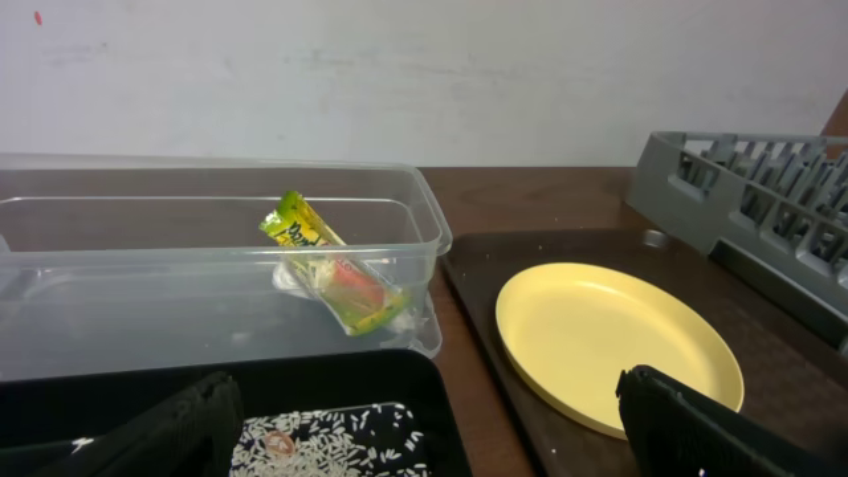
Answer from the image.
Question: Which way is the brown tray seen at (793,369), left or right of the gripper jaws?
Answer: right

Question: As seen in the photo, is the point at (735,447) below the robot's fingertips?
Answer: yes

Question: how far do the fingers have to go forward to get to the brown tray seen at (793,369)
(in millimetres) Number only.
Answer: 199

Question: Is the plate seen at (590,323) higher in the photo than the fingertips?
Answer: yes

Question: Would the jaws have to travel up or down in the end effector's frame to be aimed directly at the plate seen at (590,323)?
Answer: down

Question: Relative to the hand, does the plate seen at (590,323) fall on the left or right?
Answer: right

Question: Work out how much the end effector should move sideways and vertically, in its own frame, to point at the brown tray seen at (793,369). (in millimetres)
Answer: 302 right; 179 down

